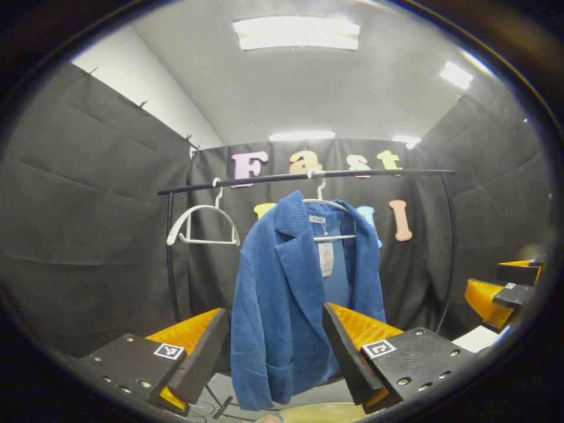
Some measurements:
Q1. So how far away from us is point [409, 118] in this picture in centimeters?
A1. 204.6

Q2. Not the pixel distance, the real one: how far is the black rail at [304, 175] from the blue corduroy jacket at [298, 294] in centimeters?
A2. 32.2

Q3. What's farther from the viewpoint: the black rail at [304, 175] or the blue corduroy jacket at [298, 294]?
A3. black rail

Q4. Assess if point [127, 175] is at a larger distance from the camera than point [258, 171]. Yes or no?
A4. no

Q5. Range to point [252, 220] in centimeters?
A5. 112.6

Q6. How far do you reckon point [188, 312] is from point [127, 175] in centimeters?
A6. 96.3

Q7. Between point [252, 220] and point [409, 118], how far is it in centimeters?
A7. 289.9

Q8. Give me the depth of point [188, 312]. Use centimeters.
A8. 83.5

